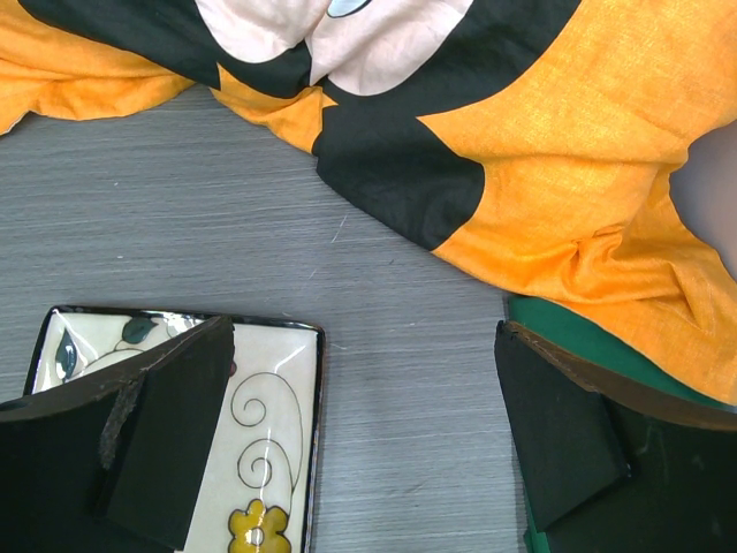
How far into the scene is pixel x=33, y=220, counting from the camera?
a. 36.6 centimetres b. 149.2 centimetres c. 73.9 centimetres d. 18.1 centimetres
a
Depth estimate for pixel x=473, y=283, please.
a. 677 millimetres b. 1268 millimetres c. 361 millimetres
c
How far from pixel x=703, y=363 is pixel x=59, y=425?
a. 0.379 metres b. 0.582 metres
a
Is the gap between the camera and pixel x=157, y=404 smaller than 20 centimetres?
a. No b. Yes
b
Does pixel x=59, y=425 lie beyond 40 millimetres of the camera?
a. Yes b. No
a
